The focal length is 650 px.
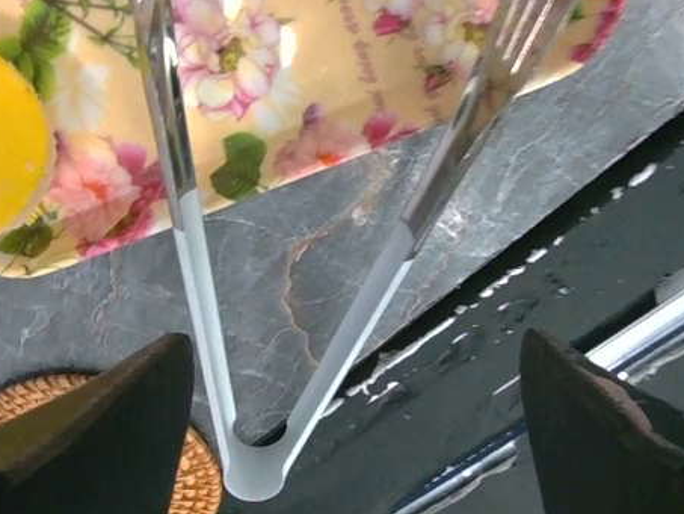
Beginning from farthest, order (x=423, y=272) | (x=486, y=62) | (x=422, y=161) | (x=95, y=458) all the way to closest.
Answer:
(x=423, y=272), (x=422, y=161), (x=486, y=62), (x=95, y=458)

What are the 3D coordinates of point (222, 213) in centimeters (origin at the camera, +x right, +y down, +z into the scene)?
(-3.9, -1.4, 21.7)

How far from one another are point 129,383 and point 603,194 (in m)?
0.159

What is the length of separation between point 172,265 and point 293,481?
11.2 cm

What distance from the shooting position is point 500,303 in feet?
0.750

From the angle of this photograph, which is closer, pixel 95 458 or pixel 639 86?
pixel 95 458

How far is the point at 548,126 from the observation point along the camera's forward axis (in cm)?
19.5

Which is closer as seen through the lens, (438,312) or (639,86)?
(639,86)

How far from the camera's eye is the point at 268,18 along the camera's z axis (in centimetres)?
18.0

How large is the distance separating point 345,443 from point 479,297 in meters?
0.087

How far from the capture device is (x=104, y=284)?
0.233 m

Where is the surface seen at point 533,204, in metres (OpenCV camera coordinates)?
(0.062, -0.017, 0.209)

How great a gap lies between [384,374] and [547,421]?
12.7 centimetres

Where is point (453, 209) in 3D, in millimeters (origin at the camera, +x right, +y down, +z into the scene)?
(36, -15, 211)

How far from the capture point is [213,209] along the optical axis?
0.196 meters

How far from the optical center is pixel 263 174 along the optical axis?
192mm

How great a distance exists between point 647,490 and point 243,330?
176 mm

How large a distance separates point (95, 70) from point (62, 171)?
3.6 centimetres

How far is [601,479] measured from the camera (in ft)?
0.317

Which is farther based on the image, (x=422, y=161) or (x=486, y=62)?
(x=422, y=161)

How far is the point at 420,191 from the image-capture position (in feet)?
0.664

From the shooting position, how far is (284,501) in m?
0.284

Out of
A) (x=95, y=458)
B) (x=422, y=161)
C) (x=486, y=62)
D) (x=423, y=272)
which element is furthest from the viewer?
(x=423, y=272)
